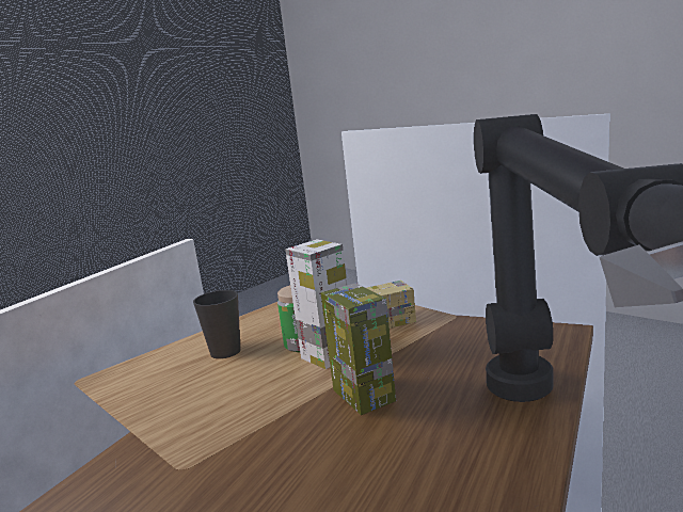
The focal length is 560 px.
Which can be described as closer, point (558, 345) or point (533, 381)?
point (533, 381)

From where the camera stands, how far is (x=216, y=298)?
1.120 meters

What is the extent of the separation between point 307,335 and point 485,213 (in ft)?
1.933

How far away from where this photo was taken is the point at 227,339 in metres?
1.075

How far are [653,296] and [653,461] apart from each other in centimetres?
192.6

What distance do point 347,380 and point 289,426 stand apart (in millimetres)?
107

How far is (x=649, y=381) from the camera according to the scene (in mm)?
2300

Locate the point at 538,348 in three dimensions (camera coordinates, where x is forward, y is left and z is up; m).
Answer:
(0.807, -0.289, -0.136)

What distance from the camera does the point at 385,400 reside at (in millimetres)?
850

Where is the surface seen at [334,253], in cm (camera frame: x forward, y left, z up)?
(96.5, 1.1, 0.5)

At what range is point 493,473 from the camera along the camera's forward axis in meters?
0.674

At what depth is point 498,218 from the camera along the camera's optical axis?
0.788m

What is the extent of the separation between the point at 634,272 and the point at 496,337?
1.739 feet

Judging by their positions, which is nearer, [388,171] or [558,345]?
[558,345]

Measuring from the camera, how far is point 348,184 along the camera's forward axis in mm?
1499

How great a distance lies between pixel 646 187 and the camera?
0.430 m

